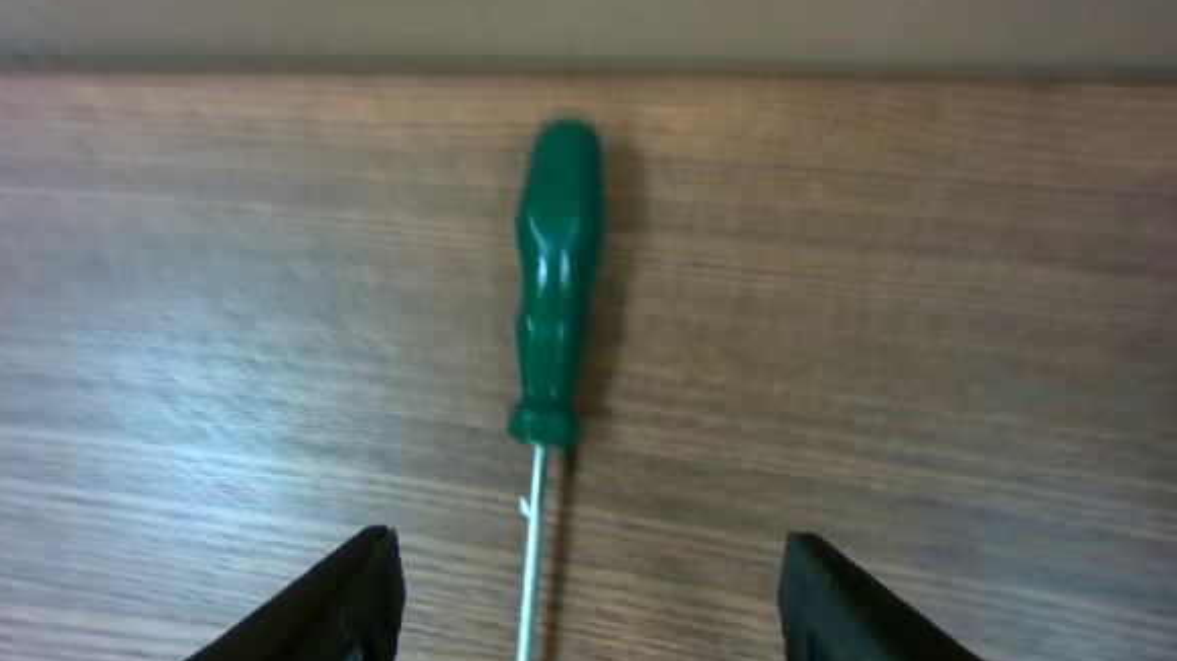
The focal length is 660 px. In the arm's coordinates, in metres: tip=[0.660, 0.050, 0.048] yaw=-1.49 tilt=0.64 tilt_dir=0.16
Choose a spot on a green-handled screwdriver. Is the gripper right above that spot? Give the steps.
Green-handled screwdriver: pixel (562, 213)
Spot straight below the gripper: (604, 523)
Offset right in the image ≈ -0.009 m
Offset up in the image ≈ 0.068 m
Image right, in the arm's axes = (cos(yaw), sin(yaw)) = (cos(-1.49), sin(-1.49)) = (0.081, -0.997)
Image up, in the arm's axes = (-sin(yaw), cos(yaw)) = (0.997, 0.081)
Move = offset right × image right + offset up × image up = -0.009 × (0.081, -0.997) + 0.068 × (0.997, 0.081) = (0.067, 0.014) m
Target = tip + move = (0.660, 0.050) + (0.067, 0.014) = (0.727, 0.064) m
Length of the move = √(0.067² + 0.014²) = 0.068 m
Lined up (within 0.02 m)? 0.068 ≥ 0.02, so no
